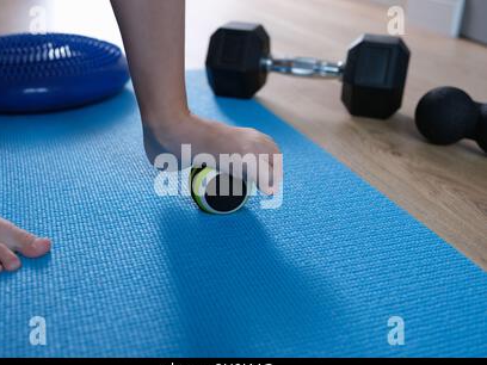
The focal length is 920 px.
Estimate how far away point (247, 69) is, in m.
1.350
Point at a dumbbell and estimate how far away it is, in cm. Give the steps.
Position in the image: (357, 73)
Edges: (207, 59), (405, 80)
Size in the image = √((405 - 207)² + (80 - 59)²) = 199 px
Physical size ≈ 29.0 cm
Distance from the camera = focal length · physical size / size in the image = 920 · 29.0 / 199 = 134.1 cm
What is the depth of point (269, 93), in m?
1.445
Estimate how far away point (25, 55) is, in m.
1.350
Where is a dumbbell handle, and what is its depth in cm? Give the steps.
Position in the image: (304, 67)
Edges: (262, 63), (343, 70)
Size in the image = √((343 - 262)² + (70 - 63)²) = 81 px
Physical size ≈ 12.0 cm
Distance from the camera = focal length · physical size / size in the image = 920 · 12.0 / 81 = 136.3 cm
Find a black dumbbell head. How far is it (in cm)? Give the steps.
Position in the image: (375, 76)
Edges: (365, 116), (386, 36)
Size in the image = √((386 - 365)² + (116 - 36)²) = 83 px
Physical size ≈ 11.6 cm
Distance from the camera = focal length · physical size / size in the image = 920 · 11.6 / 83 = 128.6 cm
